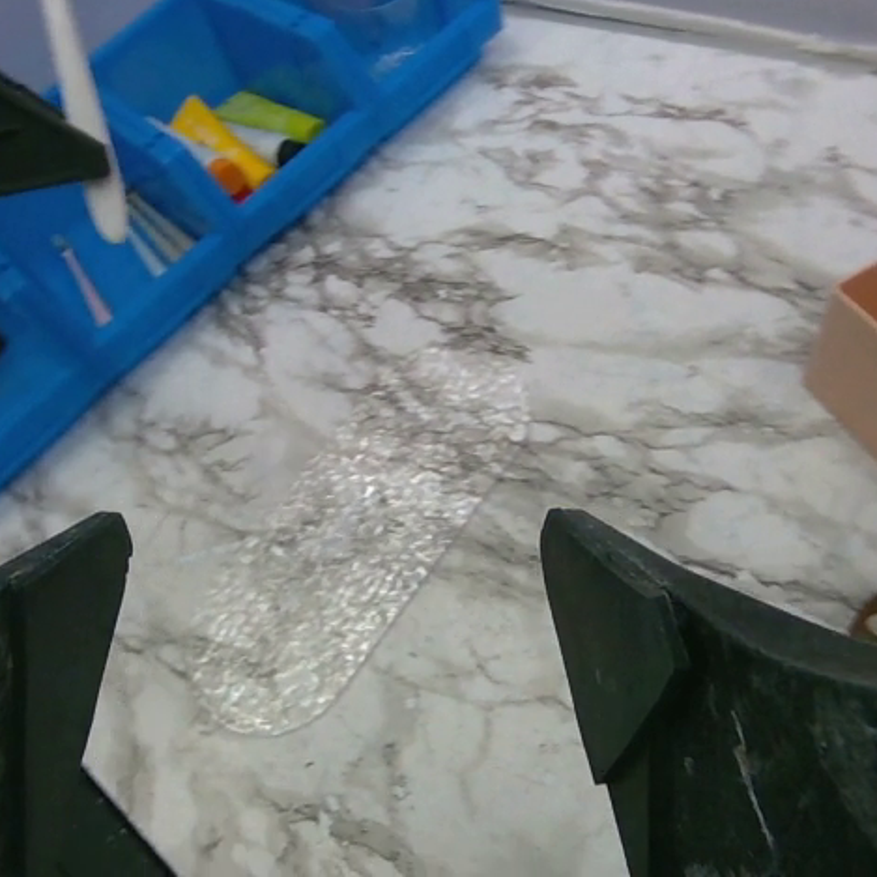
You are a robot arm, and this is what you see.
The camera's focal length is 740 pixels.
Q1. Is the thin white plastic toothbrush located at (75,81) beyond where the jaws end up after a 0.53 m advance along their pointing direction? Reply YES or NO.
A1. NO.

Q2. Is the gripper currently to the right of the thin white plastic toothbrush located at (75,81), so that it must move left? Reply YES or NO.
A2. YES.

